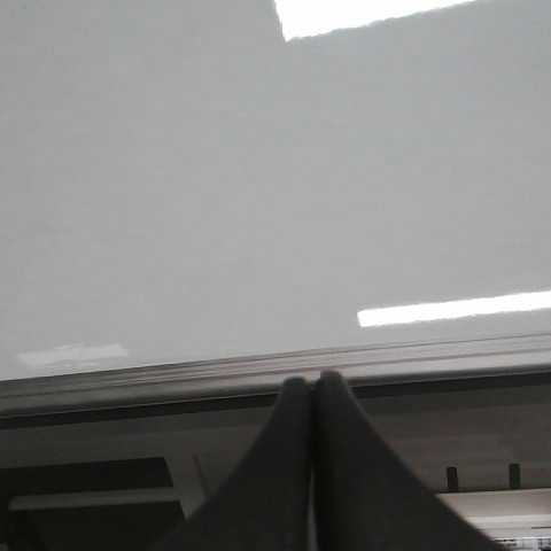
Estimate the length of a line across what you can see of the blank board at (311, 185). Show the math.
Real size ≈ 17.7 cm
Edges: (311, 39), (311, 348)
Size in pixels = 348 - 39 = 309 px
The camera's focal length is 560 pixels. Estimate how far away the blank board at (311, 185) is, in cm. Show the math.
Distance from the camera = focal length * real size / size in pixels = 560 * 17.7 / 309 = 32.1 cm
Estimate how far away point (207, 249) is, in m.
0.325
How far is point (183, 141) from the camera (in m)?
0.335
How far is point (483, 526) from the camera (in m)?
0.364
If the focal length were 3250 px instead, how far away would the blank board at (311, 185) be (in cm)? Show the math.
Distance from the camera = focal length * real size / size in pixels = 3250 * 17.7 / 309 = 186.2 cm
